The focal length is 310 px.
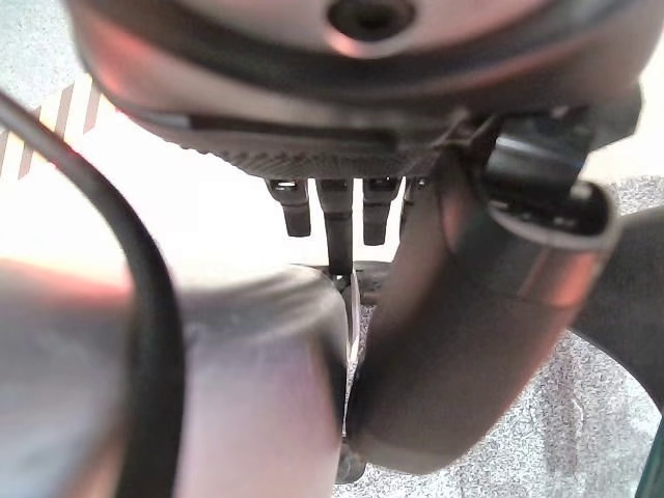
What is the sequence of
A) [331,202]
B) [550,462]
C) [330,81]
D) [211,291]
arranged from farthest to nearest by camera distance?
[550,462] → [331,202] → [211,291] → [330,81]

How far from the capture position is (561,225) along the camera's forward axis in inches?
2.19

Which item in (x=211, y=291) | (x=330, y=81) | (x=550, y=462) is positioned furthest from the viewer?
(x=550, y=462)

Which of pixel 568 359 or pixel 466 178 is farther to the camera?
pixel 568 359

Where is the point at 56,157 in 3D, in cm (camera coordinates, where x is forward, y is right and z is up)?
(6.3, -5.9, 2.2)

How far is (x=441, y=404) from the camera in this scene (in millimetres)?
81

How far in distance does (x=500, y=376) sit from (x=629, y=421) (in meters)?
0.667

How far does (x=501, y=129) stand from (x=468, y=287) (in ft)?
0.096

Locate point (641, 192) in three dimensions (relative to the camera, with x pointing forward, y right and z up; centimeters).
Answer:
(50.5, 47.2, 11.5)

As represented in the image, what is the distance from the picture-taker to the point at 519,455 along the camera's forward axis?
19.99 inches

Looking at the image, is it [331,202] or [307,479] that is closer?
[307,479]

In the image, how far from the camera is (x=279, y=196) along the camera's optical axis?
0.441ft

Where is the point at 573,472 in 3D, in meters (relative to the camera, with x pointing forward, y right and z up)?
(0.515, 0.368, -0.342)

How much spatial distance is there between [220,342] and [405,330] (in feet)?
0.138

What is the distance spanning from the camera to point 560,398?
1.680 ft

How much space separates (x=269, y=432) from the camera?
0.071 m

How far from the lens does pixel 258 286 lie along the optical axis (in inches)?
3.42

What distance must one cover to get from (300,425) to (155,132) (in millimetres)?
75

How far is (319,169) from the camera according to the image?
0.250ft

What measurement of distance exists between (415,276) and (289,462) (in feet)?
0.178

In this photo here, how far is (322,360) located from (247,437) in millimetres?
31

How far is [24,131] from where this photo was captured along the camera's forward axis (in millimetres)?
87
